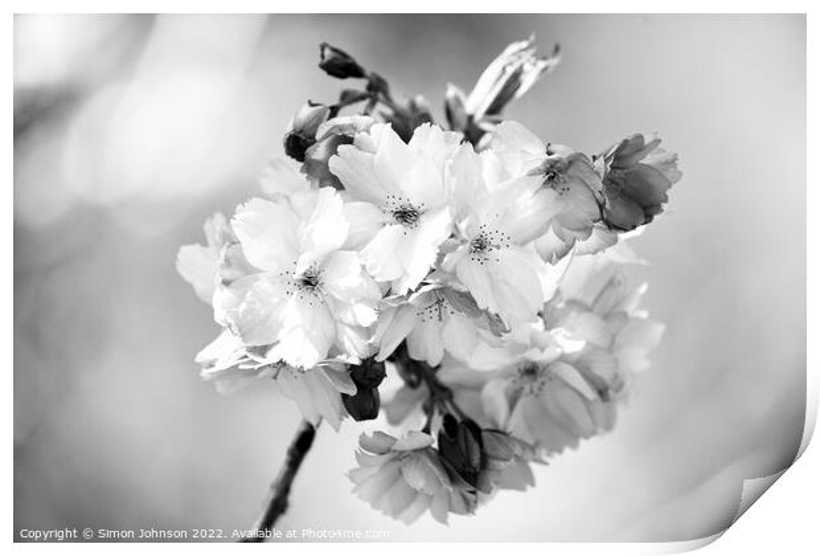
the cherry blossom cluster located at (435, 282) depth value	29.3 cm
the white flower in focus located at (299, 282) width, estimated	3.6 cm
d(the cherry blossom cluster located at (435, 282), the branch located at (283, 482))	9.6 cm
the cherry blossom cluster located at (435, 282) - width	10.0 cm
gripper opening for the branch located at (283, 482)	0.4 cm
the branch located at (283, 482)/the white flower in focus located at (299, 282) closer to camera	The white flower in focus
